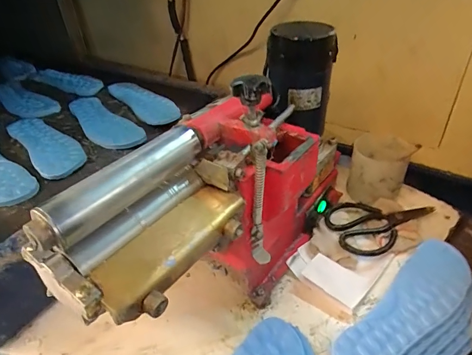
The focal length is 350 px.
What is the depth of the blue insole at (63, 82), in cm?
88.9
